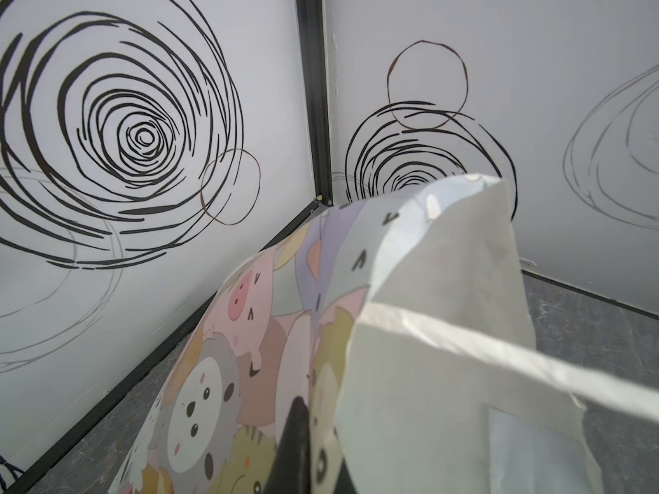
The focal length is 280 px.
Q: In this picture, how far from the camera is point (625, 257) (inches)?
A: 16.2
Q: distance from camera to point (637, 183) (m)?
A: 0.362
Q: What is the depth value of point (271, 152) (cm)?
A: 49.0
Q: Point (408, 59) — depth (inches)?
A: 16.5
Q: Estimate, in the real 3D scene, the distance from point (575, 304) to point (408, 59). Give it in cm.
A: 39.8
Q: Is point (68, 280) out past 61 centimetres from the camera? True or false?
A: False
